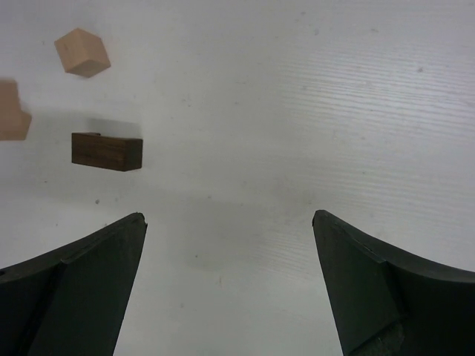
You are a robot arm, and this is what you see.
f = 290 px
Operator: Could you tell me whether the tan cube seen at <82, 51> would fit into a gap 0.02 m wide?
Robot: no
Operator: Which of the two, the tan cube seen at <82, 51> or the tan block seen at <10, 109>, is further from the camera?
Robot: the tan block
